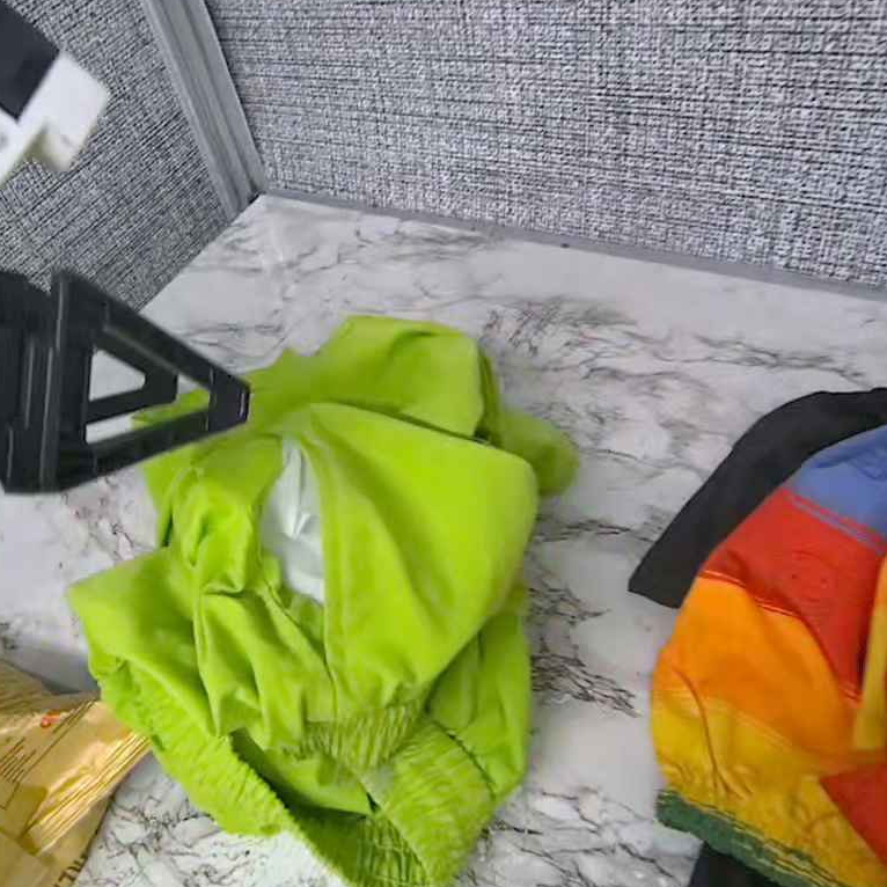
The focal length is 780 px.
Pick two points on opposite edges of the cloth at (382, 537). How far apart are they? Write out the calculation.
Actual span ≈ 24.3 cm
Edge pixels: (215, 819), (487, 361)
Span in pixels = √((487 − 215)² + (819 − 361)²) = 533 px
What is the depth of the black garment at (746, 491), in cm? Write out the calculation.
Actual span ≈ 18.2 cm
Edge pixels: (629, 582), (879, 389)
Span in pixels = √((879 − 629)² + (582 − 389)²) = 316 px
Depth = focal length × actual span / span in pixels = 780 × 18.2 / 316 = 44.9 cm
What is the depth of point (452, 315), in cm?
60.7
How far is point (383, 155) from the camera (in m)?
0.73
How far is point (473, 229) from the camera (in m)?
0.69
